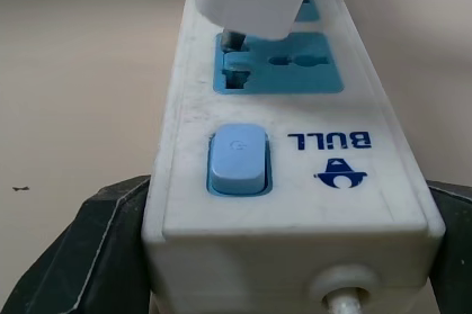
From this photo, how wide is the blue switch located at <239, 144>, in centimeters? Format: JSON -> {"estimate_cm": 1.0}
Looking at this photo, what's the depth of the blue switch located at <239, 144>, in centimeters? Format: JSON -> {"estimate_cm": 8.5}
